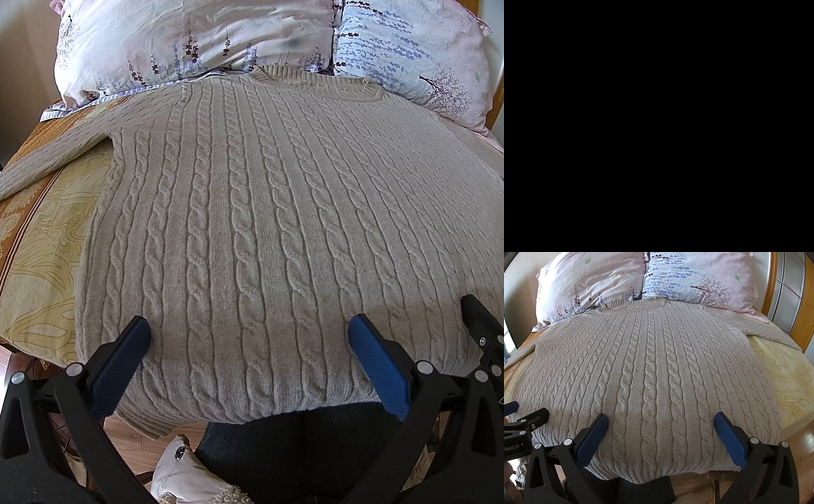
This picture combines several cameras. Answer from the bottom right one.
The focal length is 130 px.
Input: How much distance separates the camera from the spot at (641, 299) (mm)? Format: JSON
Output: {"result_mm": 366}
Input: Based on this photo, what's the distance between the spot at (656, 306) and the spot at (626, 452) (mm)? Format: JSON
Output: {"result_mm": 356}
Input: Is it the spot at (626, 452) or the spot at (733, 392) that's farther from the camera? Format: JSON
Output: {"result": "spot at (733, 392)"}
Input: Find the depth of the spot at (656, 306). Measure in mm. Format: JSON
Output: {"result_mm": 323}
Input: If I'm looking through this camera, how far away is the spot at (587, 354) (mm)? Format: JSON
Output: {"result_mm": 179}
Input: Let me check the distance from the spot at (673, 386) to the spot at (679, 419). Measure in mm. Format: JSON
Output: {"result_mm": 38}
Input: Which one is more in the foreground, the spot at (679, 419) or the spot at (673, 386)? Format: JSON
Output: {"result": "spot at (679, 419)"}
